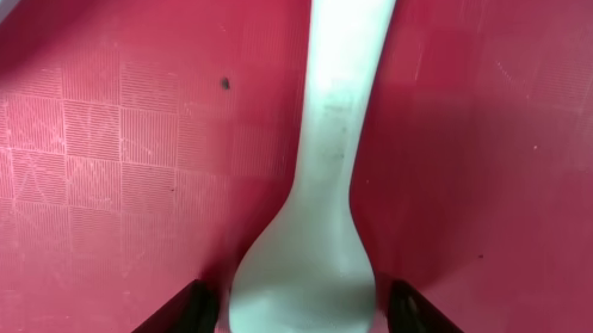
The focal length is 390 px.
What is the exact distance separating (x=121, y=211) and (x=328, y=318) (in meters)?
0.055

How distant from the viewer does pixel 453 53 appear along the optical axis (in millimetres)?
80

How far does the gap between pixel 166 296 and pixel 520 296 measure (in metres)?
0.090

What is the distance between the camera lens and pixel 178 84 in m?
0.082

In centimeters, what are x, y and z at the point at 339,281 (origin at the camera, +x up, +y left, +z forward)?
(-2.7, -1.0, 9.0)

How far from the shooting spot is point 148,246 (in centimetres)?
9.4

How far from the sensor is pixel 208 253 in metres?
0.095

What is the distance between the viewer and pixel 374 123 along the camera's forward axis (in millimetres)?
84

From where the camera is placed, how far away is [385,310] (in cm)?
9.9

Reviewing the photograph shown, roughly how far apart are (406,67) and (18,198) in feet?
0.305

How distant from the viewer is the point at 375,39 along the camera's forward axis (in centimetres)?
7.5

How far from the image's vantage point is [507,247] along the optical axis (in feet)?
0.307

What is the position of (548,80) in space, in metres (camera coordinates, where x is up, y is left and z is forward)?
(0.018, -0.054, 0.081)

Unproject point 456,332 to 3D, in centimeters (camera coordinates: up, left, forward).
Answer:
(-2.9, -2.8, 6.7)

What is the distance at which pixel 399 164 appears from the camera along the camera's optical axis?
3.43 inches

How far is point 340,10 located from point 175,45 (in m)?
0.034

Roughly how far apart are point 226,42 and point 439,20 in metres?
0.044

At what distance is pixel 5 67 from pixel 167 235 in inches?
1.96
